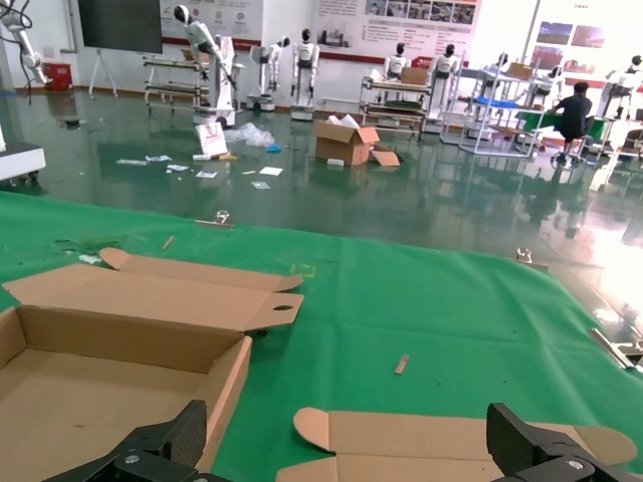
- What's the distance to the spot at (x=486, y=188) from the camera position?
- 4.02 meters.
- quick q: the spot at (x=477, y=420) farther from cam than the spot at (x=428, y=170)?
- No.
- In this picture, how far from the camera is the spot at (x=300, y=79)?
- 5.57 meters.
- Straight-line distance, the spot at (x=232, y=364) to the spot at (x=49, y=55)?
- 6.93 meters.
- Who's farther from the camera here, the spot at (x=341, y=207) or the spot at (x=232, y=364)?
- The spot at (x=341, y=207).
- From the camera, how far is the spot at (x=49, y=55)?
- 5.47 meters.
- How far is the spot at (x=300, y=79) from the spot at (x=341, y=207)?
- 3.14 meters.
